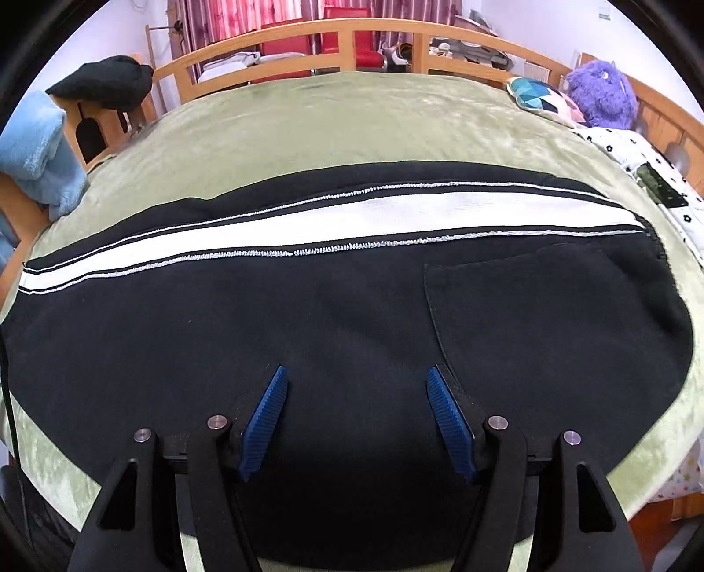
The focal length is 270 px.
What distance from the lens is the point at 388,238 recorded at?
175mm

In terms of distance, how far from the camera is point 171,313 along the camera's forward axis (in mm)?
157

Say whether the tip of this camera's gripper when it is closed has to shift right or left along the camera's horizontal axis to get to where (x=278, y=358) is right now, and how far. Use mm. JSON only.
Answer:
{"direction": "left", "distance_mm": 42}

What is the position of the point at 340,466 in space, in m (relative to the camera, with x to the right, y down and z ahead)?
(-0.007, 0.076, 0.107)

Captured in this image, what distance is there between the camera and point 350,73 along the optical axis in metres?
0.70

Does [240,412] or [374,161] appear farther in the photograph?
[374,161]

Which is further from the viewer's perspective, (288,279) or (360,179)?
(360,179)

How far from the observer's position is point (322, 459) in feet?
0.36

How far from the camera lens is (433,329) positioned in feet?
0.47

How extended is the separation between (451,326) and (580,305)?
99 mm

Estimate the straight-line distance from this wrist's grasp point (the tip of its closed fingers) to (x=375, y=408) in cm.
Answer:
1.9

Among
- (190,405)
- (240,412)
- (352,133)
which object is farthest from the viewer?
(352,133)

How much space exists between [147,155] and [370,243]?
0.68 metres

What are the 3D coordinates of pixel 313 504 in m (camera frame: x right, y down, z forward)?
(-0.020, 0.093, 0.098)

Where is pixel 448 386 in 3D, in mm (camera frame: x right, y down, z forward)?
(36, 34, 98)

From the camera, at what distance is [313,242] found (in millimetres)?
178

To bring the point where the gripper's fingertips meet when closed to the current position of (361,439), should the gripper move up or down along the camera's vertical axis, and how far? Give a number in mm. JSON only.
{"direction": "down", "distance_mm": 27}

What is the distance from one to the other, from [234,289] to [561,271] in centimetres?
22.3

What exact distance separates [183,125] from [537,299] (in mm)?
922

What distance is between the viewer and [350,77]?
0.67 meters

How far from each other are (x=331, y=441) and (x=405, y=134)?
0.41 m

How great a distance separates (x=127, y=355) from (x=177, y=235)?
0.357ft

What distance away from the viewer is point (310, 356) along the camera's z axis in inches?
5.41

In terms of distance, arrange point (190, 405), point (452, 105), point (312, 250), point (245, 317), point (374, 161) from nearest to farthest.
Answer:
point (190, 405) → point (245, 317) → point (312, 250) → point (374, 161) → point (452, 105)

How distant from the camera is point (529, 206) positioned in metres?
0.17

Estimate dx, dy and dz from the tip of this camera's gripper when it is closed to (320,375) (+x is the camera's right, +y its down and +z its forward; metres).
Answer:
(-0.019, 0.001, 0.002)

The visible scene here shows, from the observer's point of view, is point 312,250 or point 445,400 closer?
point 445,400
